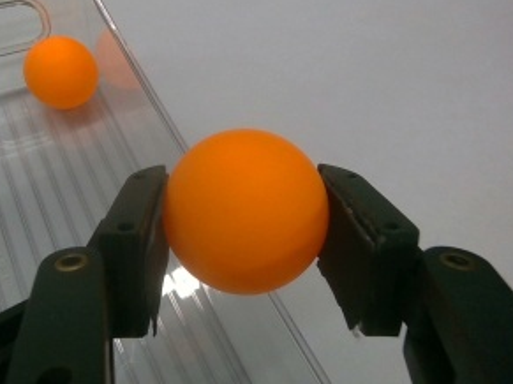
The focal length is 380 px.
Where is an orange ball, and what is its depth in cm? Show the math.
Position in the image: (60, 69)
Opposite edges: (37, 97), (86, 48)
Span in the image = √((86 - 37)² + (97 - 48)²) = 69 px
Physical span ≈ 3.8 cm
Distance = focal length × physical span / span in the image = 380 × 3.8 / 69 = 20.9 cm
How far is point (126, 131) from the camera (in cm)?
23.3
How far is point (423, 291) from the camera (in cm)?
6.5
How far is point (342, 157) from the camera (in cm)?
24.4
